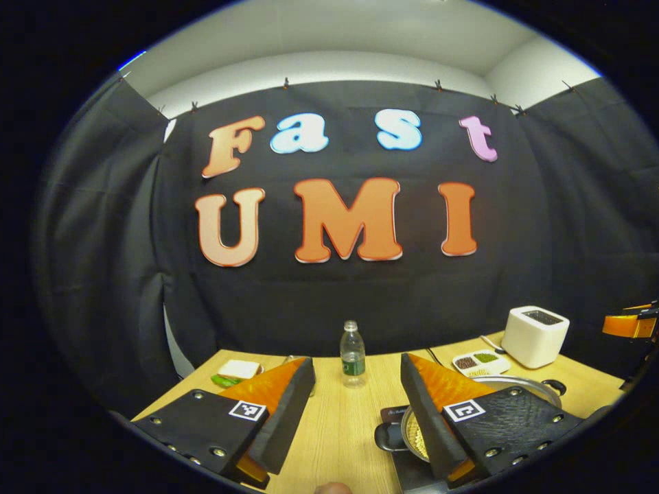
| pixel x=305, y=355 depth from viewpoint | 0.767 m. |
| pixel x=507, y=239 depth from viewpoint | 0.670 m. |
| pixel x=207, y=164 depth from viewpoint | 0.781 m. |
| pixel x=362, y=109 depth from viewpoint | 0.729 m. |
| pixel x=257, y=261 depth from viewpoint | 0.769 m. |
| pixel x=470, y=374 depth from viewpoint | 0.388 m. |
